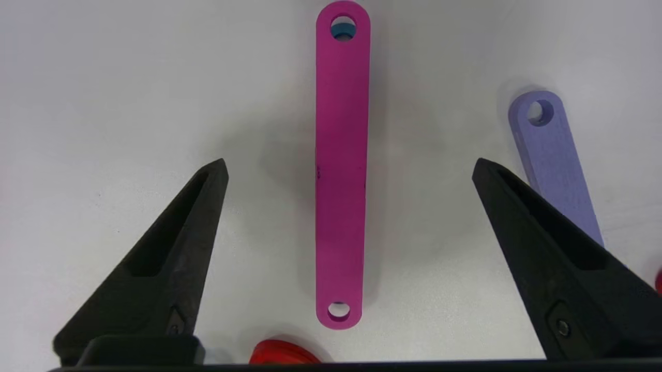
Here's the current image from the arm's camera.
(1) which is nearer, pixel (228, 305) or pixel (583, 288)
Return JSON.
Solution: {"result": "pixel (583, 288)"}
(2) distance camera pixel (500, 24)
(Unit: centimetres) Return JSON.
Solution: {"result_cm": 13.0}
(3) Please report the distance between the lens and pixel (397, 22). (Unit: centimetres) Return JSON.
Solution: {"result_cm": 13.2}
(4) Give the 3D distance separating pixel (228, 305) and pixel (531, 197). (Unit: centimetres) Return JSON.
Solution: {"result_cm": 13.3}
